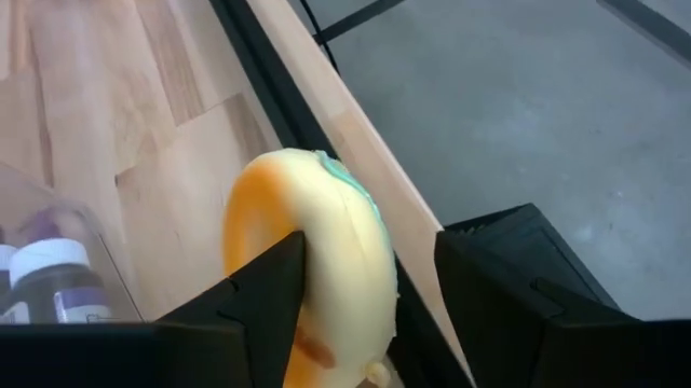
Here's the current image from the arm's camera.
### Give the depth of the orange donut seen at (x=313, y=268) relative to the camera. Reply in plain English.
The photo places the orange donut seen at (x=313, y=268) at a depth of 97 mm.

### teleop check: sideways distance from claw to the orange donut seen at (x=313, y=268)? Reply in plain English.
The off-center distance of the orange donut seen at (x=313, y=268) from the gripper centerline is 19 mm left.

